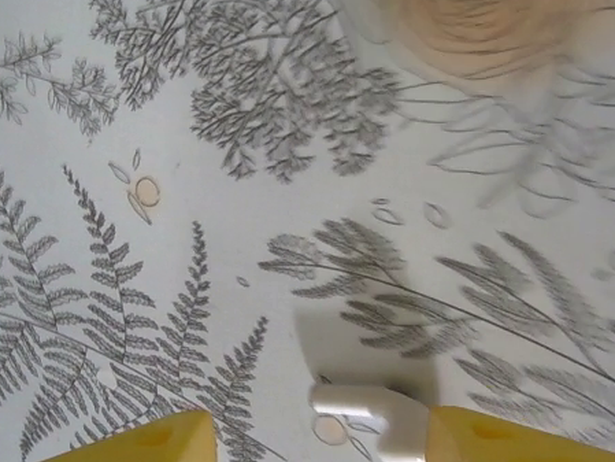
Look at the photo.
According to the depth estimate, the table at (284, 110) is 117 millimeters from the camera.
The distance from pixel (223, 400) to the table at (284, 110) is 76 millimeters.
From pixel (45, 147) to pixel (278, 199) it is 71 millimeters.
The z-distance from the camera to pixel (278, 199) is 121 millimeters.
